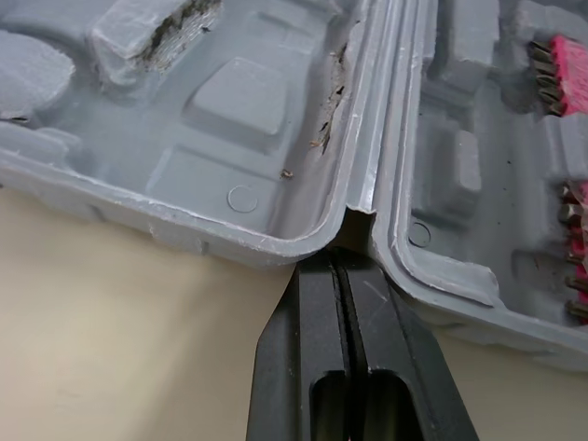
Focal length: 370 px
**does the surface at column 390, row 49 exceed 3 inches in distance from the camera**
yep

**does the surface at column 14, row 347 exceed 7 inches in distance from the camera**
nope

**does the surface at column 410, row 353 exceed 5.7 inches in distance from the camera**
nope

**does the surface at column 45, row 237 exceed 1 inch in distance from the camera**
yep

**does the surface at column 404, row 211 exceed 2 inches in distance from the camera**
yep

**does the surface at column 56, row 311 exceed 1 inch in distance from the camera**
yep

